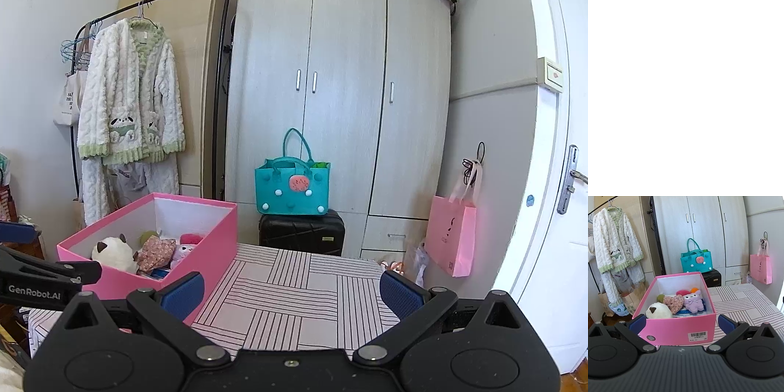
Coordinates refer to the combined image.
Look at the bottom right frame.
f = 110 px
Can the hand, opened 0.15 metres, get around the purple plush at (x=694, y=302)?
yep
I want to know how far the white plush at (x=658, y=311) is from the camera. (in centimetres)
It's 32.3 centimetres away.
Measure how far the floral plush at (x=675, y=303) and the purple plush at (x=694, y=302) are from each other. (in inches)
Straight line: 2.6 inches.
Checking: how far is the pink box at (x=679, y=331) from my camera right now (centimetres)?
Roughly 26.3 centimetres.
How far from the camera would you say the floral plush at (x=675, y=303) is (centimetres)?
It's 39.8 centimetres away.
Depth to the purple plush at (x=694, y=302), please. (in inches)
About 15.4 inches.
